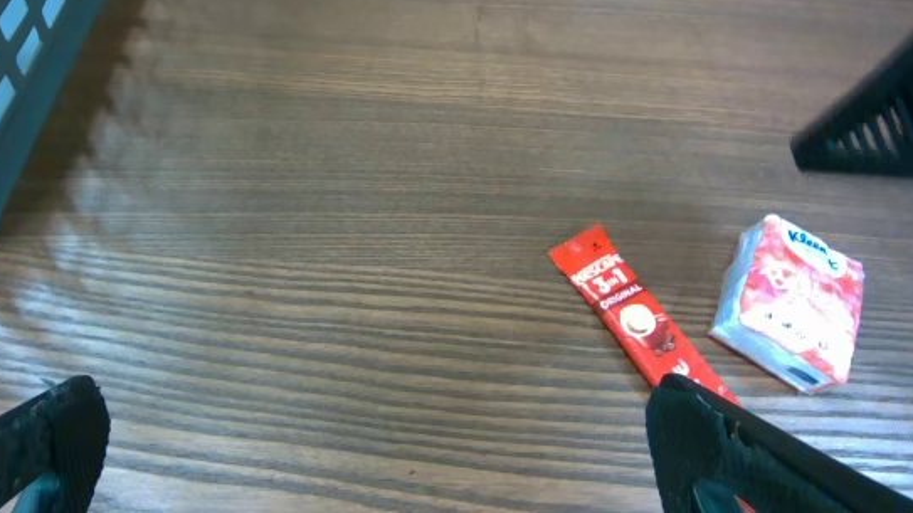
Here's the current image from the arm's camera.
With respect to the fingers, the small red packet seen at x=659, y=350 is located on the right.
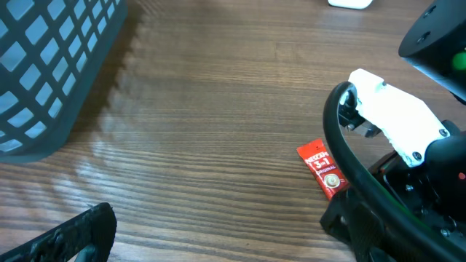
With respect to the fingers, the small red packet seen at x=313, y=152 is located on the right.
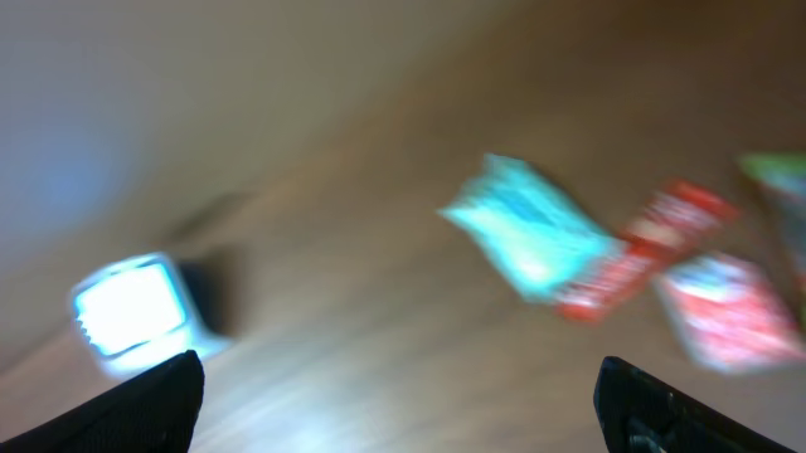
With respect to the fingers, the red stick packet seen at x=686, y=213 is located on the right.
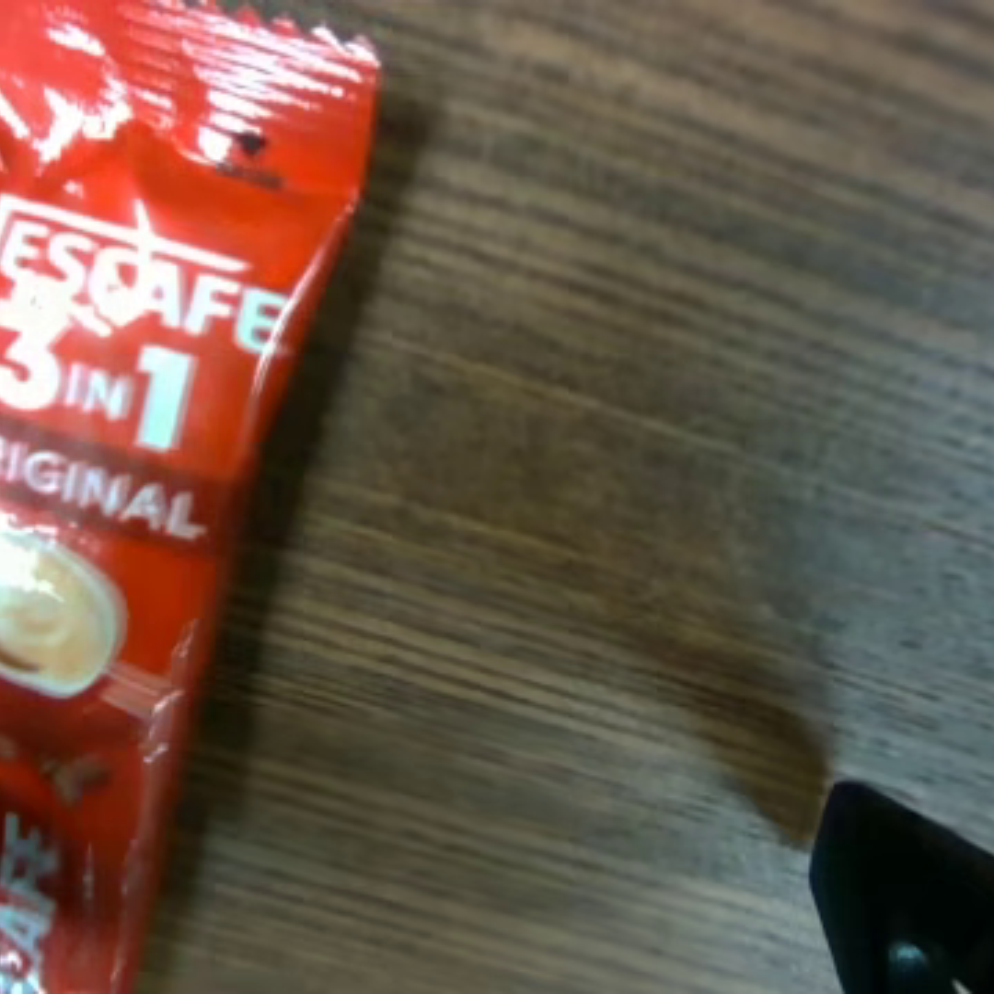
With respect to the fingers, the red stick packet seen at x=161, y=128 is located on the left.
